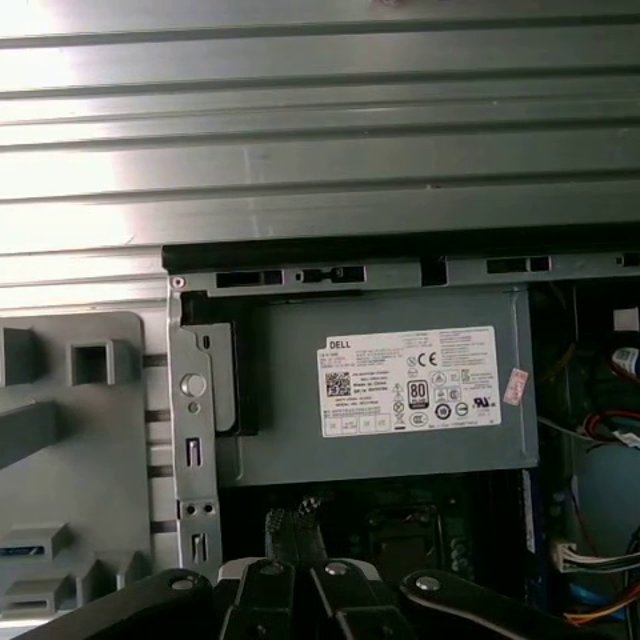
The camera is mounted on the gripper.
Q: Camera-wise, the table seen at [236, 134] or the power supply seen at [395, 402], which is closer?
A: power supply
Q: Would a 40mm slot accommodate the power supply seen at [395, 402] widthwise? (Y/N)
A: N
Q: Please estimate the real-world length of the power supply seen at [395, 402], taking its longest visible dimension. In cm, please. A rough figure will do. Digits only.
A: 14
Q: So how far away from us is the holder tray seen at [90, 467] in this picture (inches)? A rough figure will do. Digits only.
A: 15
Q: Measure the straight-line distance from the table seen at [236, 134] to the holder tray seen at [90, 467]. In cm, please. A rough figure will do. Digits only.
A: 26
